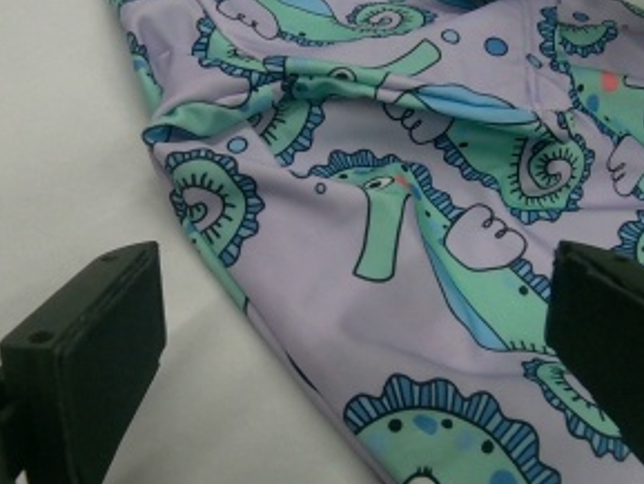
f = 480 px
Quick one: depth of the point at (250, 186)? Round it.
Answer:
12 cm
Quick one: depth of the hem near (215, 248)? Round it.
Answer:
12 cm
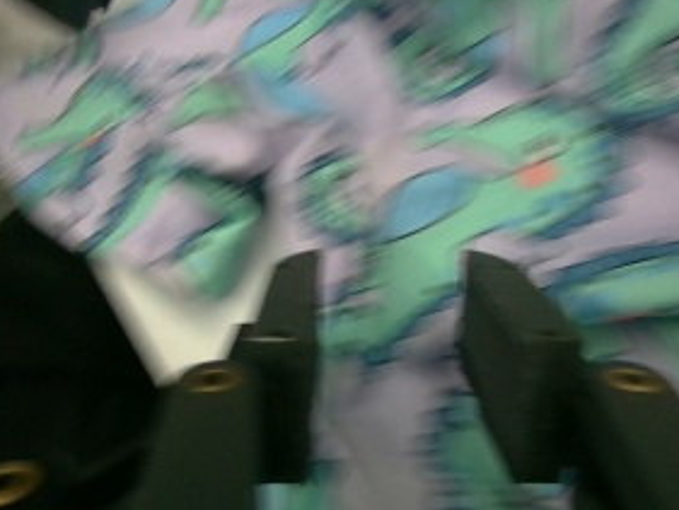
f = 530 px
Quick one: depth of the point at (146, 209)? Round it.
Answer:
17 cm
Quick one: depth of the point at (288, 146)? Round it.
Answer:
17 cm
